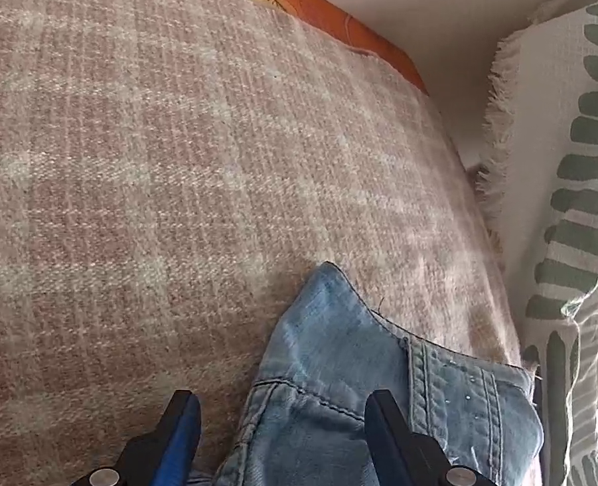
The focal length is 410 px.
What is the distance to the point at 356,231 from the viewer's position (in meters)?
0.274

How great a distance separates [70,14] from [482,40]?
21.17 inches

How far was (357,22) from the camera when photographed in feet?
1.536

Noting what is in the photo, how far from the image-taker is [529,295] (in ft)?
1.363

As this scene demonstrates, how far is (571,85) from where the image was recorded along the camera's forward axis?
0.380m

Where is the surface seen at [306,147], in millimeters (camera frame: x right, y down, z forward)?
(5, -65, 274)

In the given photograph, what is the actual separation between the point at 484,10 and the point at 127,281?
0.564 metres

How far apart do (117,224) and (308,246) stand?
0.361 ft

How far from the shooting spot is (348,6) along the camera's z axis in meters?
0.451

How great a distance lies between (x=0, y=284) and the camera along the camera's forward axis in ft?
0.383

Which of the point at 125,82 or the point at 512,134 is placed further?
the point at 512,134

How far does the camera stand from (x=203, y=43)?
0.796 ft

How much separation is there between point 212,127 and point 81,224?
0.327ft

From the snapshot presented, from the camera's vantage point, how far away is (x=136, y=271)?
15.8 centimetres

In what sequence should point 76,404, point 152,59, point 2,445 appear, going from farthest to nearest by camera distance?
1. point 152,59
2. point 76,404
3. point 2,445

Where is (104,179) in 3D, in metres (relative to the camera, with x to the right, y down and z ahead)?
(-0.085, -0.030, 0.165)

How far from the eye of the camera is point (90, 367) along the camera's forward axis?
0.415ft

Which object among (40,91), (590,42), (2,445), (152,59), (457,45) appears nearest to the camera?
(2,445)

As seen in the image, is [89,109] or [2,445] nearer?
[2,445]

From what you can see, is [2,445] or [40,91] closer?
[2,445]

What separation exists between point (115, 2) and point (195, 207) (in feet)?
0.484

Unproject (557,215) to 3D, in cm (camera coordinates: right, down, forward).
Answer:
(29.5, -4.0, 40.3)
